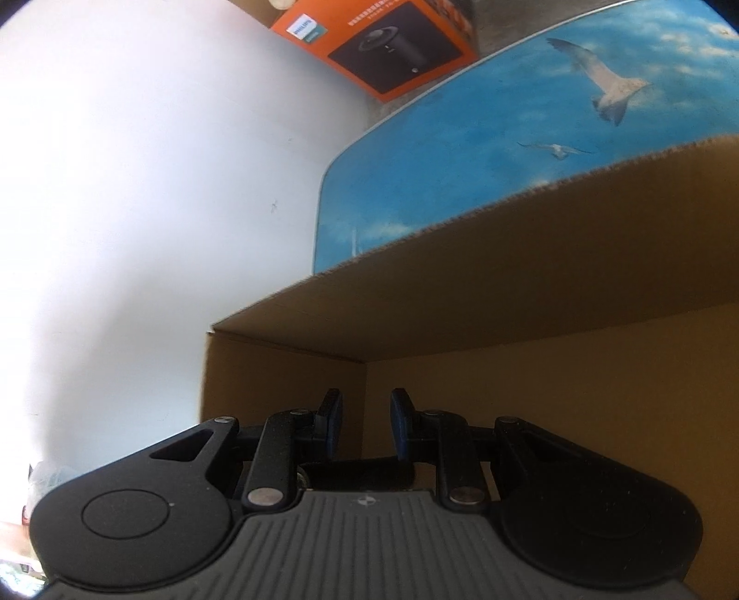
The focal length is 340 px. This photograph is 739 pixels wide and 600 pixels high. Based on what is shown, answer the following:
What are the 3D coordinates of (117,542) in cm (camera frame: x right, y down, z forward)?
(-4.2, 3.8, 3.7)

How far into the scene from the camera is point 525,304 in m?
0.09

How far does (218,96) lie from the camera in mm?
728

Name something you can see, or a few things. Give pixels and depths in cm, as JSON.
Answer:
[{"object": "box", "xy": [508, 323], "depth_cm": 10.9}, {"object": "counter", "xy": [462, 161], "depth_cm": 20.2}]

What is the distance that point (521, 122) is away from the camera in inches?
6.76

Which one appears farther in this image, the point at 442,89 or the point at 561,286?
the point at 442,89

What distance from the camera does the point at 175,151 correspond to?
2.149 ft

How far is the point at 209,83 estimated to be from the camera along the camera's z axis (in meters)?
0.71

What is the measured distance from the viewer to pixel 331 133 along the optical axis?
993 mm

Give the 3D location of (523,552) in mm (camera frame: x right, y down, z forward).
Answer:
(25, 38, 42)

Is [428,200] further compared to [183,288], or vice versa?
[183,288]

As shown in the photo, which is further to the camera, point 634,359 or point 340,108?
point 340,108

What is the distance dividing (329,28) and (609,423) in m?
1.10

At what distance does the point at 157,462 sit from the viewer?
0.06 metres

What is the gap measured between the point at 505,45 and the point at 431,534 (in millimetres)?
1139

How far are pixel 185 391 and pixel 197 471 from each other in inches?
27.11

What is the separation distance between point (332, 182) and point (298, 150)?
706mm

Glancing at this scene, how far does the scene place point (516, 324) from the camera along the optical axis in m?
0.11
